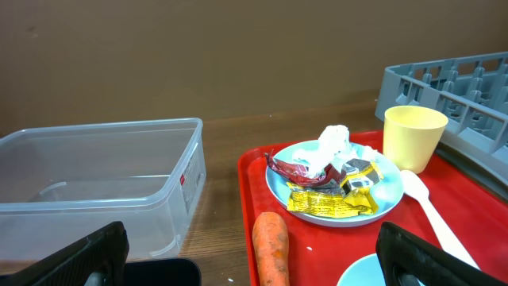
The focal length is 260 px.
To slide the yellow cup at column 411, row 147 toward the centre of the photo, which side of it should I push, right or left?
a: left
b: right
b
To give the yellow cup at column 411, row 147 more sideways clearance from the red wrapper at column 291, row 171, which way should the yellow cup at column 411, row 147 be slid in the image, right or left?
a: right
b: left
a
Suppose the image is cut in two down the middle and only the right piece is saved. Is the white spoon at column 415, row 189 in the saved piece?
a: no
b: yes
b
